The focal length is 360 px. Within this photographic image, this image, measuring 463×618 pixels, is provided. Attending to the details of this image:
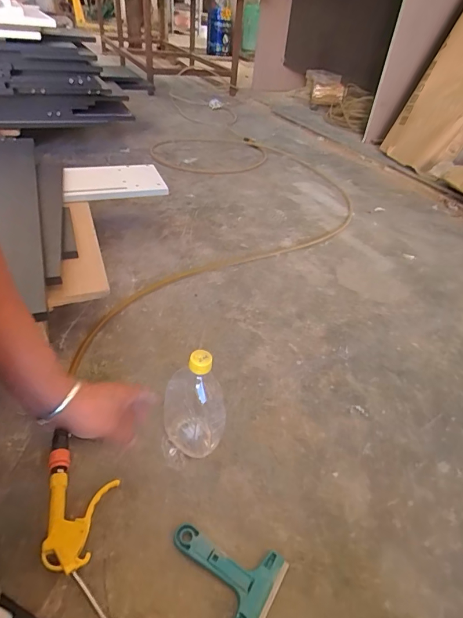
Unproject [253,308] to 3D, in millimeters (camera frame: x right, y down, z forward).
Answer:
(54, -2, 874)

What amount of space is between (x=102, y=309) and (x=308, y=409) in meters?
0.495

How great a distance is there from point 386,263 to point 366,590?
86.1 centimetres

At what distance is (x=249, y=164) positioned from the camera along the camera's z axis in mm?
1630

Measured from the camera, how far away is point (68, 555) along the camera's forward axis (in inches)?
17.43

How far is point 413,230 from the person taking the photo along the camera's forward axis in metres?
1.286

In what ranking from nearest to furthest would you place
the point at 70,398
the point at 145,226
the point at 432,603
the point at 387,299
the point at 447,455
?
the point at 70,398
the point at 432,603
the point at 447,455
the point at 387,299
the point at 145,226

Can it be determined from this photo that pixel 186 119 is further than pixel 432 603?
Yes

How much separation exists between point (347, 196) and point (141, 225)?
0.833 m

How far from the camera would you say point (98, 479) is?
542 millimetres

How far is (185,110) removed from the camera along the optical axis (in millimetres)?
2272

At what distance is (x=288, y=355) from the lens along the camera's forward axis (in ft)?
2.524

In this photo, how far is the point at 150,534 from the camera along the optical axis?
1.608 feet

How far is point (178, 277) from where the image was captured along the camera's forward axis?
946 millimetres

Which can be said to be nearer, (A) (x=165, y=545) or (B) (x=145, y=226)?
(A) (x=165, y=545)

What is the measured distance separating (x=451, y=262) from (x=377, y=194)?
1.614 ft

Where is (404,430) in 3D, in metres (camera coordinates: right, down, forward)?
(0.313, 0.219, 0.658)

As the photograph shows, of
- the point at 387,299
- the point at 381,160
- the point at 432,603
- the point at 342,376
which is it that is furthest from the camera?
the point at 381,160

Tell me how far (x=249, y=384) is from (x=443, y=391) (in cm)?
39.6

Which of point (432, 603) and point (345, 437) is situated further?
point (345, 437)

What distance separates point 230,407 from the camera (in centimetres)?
65.5

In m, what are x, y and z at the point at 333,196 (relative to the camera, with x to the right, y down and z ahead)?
(0.403, -0.441, 1.434)

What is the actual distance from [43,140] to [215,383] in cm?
143.2
